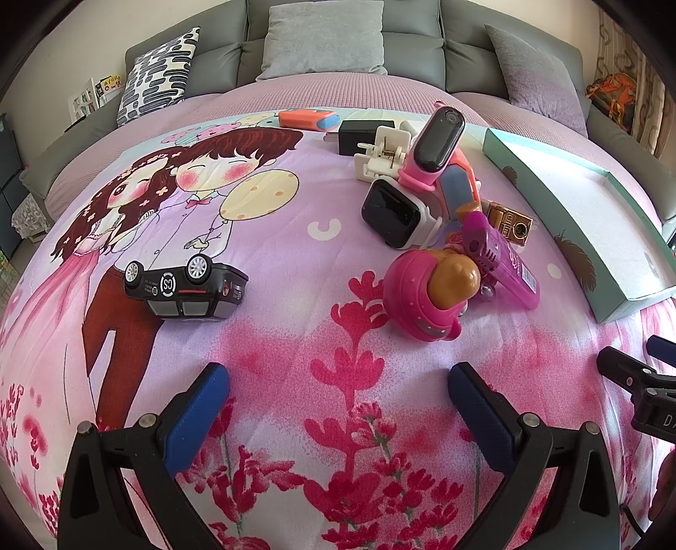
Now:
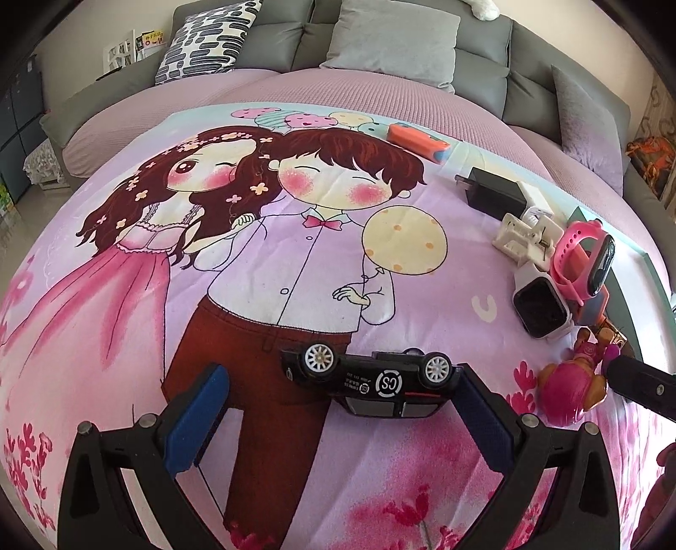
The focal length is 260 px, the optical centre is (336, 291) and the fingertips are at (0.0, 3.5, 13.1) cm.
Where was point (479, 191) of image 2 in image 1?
[342, 138]
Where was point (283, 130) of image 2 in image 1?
[192, 143]
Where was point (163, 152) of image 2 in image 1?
[108, 183]
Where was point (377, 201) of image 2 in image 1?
[243, 174]
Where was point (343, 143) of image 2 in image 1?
[234, 139]
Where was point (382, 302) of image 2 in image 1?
[218, 243]
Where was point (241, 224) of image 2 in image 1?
[145, 218]
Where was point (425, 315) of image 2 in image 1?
[252, 245]
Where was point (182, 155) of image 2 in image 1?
[119, 182]
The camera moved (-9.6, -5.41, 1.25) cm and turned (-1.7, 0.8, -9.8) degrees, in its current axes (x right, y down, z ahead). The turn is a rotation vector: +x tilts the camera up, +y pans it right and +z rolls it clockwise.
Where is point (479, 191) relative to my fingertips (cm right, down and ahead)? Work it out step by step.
In image 1: (342, 138)
Lens distortion: too large to triangulate
Depth ≈ 18.6 cm
Right of the camera ≈ 12.2 cm
Down from the camera ≈ -8.5 cm
From the fingertips = (right, down, depth) - fingertips = (12.2, -8.5, 18.6) - (0.0, 3.5, 13.1) = (12.2, -12.0, 5.5) cm
Between the fingers? no
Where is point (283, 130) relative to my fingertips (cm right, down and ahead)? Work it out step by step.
In image 1: (192, 143)
Lens distortion: too large to triangulate
Depth ≈ 23.4 cm
Right of the camera ≈ -5.7 cm
Down from the camera ≈ -17.1 cm
From the fingertips = (right, down, depth) - fingertips = (-5.7, -17.1, 23.4) - (0.0, 3.5, 13.1) = (-5.7, -20.6, 10.3) cm
Between the fingers? no
